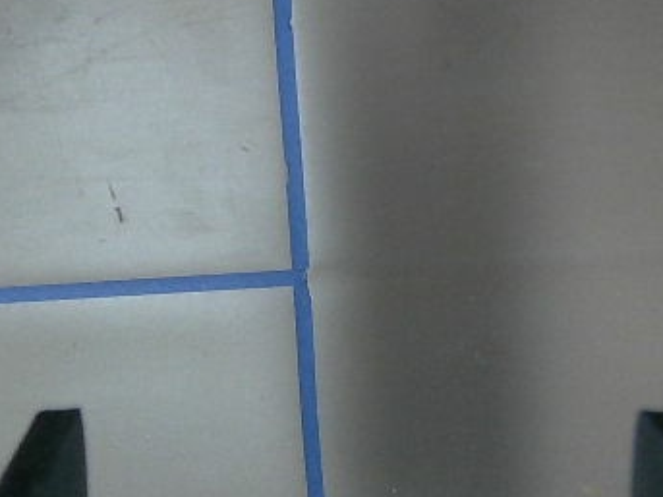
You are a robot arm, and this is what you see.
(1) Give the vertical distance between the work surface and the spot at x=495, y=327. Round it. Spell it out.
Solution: zero centimetres
